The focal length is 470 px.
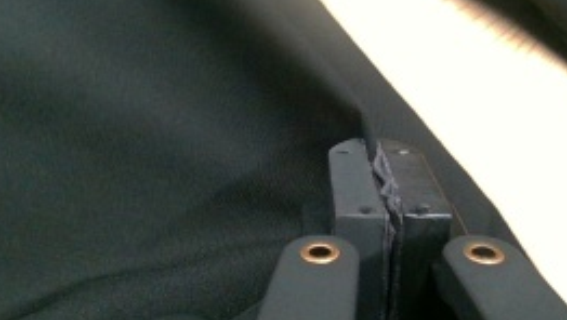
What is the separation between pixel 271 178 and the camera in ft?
0.490

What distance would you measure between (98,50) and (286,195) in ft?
0.249

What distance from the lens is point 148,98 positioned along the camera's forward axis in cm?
15.2

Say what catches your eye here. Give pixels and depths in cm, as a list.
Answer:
- cloth (191,130): 15.1 cm

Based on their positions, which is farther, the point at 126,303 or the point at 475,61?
the point at 475,61

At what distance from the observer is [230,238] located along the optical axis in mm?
134

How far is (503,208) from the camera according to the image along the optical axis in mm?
169

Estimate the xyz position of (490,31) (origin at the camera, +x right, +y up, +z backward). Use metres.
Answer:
(0.095, 0.059, -0.208)

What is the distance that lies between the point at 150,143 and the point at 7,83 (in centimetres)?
4.1

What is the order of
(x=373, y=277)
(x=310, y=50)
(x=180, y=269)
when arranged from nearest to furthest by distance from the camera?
(x=373, y=277) → (x=180, y=269) → (x=310, y=50)

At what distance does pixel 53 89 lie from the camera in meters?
0.141

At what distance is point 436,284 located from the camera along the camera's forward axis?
0.259 feet

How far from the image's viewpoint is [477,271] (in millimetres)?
68

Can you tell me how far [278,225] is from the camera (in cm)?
14.0

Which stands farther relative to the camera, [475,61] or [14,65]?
[475,61]

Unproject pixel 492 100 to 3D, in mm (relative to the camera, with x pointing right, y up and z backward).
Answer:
(89, 25, -193)

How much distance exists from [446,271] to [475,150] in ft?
0.402

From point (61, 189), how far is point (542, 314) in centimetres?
11.7
